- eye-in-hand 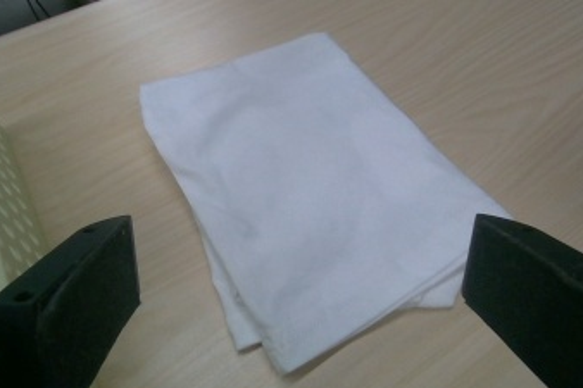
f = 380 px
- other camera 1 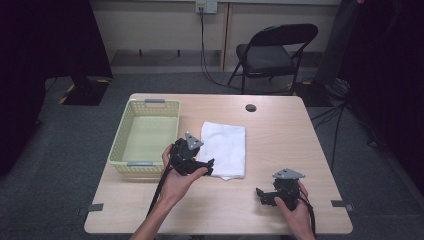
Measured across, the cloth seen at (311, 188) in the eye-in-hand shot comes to 165 mm.
